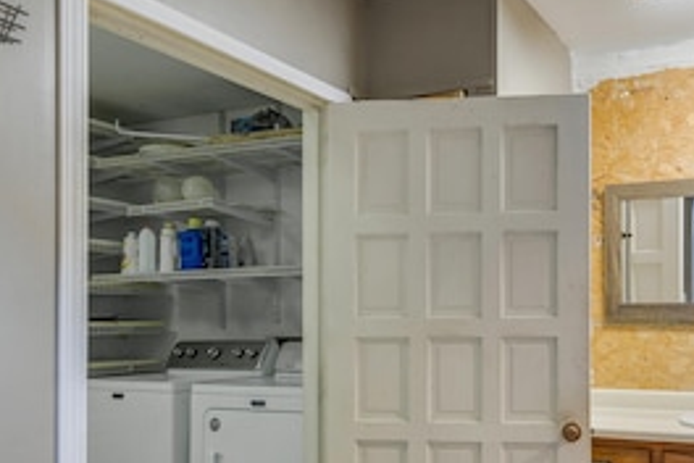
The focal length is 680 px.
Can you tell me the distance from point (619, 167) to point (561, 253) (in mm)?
1076

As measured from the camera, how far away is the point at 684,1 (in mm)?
2532

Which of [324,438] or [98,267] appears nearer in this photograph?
[324,438]

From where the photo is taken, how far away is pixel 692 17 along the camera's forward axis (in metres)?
2.65

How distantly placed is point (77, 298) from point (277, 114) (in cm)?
199

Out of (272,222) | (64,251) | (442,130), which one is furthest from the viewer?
(272,222)

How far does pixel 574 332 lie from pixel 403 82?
1142 mm

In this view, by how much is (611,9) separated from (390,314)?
4.93 ft

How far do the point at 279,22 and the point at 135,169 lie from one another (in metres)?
1.79

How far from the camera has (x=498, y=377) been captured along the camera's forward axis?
2188mm

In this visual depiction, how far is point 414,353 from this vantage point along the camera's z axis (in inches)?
91.2

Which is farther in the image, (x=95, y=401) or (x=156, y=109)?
(x=156, y=109)

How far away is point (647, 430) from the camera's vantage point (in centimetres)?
223

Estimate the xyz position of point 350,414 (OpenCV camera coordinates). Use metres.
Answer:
(0.02, 0.63, 2.39)

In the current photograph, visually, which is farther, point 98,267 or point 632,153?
point 98,267

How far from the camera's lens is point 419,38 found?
267 centimetres

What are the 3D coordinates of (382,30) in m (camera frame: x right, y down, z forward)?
(0.17, -0.73, 2.76)

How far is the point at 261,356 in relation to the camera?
11.5 ft

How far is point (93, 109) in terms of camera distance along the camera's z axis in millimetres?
4376

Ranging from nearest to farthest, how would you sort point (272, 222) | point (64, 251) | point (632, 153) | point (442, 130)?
point (64, 251), point (442, 130), point (632, 153), point (272, 222)

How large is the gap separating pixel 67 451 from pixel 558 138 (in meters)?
1.62

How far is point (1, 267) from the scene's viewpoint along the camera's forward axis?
5.52 ft

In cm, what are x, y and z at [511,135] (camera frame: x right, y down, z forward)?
(56, -32, 231)
